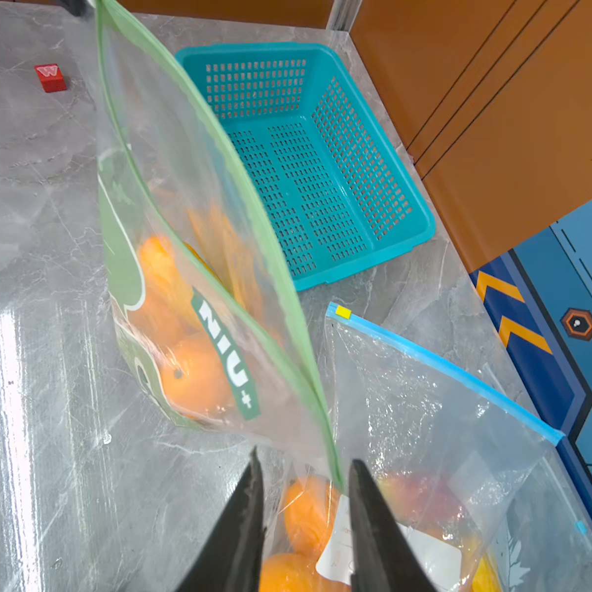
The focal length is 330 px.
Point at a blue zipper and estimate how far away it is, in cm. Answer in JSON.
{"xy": [338, 313], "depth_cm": 31.6}
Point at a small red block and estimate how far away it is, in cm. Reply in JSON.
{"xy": [48, 72], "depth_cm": 47.0}
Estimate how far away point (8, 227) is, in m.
0.399
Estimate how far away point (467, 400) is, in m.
0.321
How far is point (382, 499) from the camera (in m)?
0.078
